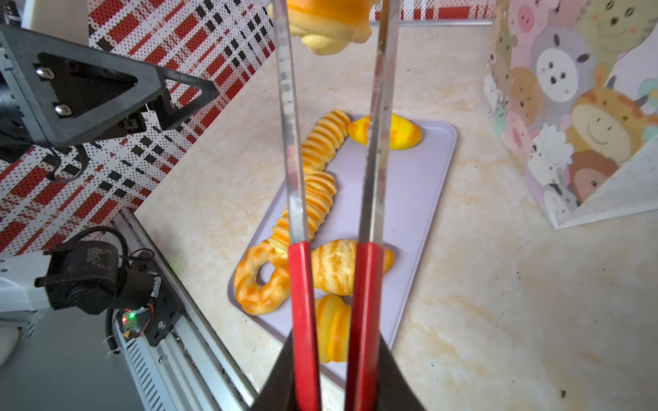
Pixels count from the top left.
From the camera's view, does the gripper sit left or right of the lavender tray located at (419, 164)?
left

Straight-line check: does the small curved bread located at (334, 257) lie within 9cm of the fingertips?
no

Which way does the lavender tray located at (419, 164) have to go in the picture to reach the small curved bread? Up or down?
down

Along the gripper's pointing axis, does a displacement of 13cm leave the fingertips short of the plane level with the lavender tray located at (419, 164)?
yes

